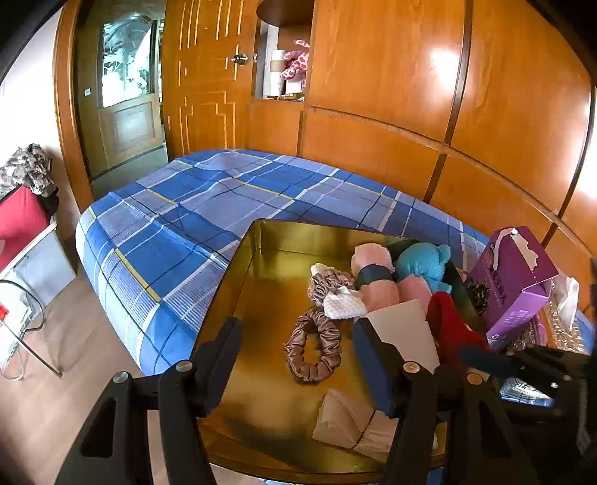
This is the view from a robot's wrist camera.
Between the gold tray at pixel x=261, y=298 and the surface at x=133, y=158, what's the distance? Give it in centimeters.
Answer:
roughly 334.6 centimeters
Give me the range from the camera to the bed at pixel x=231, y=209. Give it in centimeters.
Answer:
roughly 39.5 centimeters
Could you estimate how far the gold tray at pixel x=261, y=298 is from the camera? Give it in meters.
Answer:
roughly 0.263 meters
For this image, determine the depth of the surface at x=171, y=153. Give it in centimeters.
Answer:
roughly 154.3 centimeters
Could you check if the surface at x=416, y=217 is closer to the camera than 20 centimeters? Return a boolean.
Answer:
false
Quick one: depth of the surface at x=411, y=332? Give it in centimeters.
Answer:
roughly 17.9 centimeters
